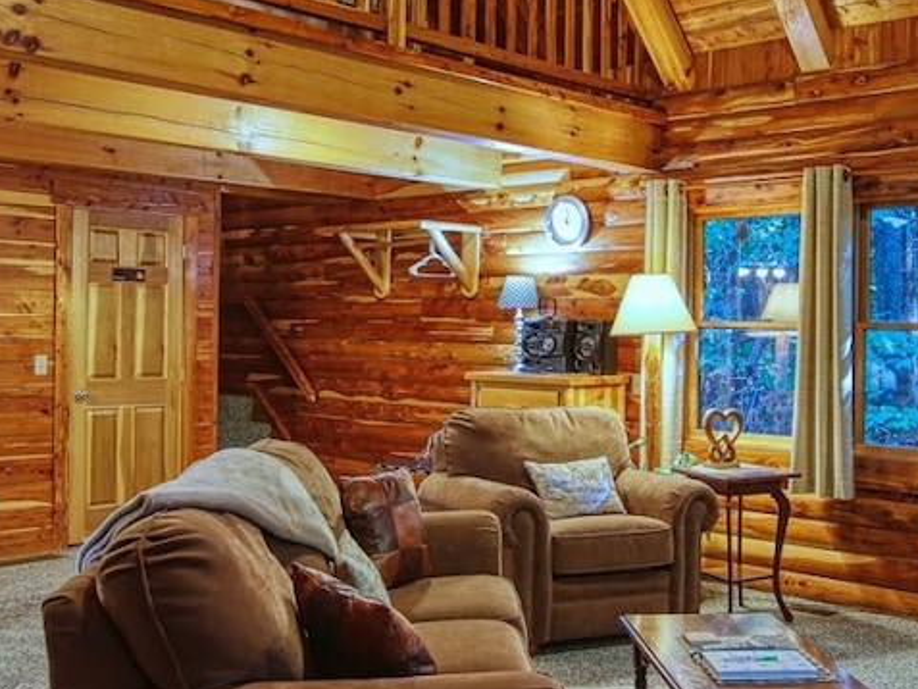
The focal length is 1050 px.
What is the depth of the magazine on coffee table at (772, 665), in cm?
288.5
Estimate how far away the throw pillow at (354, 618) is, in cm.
226.6
